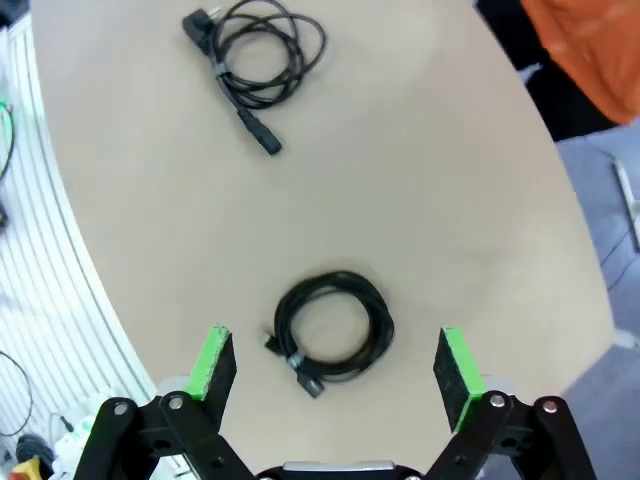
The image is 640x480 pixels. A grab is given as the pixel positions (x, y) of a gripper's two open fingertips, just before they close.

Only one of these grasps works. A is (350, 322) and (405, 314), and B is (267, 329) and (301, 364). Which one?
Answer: A

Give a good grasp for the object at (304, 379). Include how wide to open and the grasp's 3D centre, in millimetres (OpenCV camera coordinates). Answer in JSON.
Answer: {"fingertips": [[261, 356], [307, 337]], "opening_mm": 54, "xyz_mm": [-41, 107, 383]}

